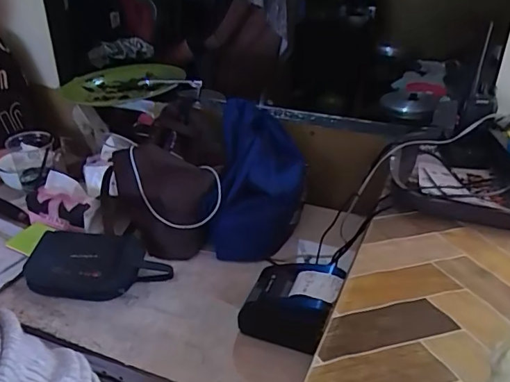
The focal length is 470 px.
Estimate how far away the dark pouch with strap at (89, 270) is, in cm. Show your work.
Endpoints: (25, 264), (173, 271)
True span ~ 25.3 cm
Span in pixels = sqrt((173 - 25)**2 + (271 - 264)**2) = 148 px
Distance = focal length * true span / span in pixels = 470 * 25.3 / 148 = 80.3 cm
